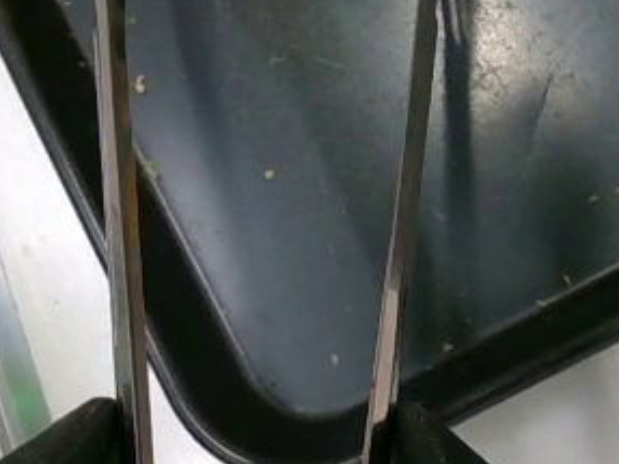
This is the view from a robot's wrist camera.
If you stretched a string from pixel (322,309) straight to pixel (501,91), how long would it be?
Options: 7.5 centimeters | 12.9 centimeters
7.5 centimeters
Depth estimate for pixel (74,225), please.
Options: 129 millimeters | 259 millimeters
259 millimeters
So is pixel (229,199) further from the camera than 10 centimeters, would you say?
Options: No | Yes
Yes
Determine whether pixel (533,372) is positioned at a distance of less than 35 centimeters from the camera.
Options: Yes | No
Yes
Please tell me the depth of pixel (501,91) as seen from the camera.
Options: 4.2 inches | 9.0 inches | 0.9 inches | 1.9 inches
9.0 inches
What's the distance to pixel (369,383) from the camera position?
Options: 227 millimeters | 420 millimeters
227 millimeters
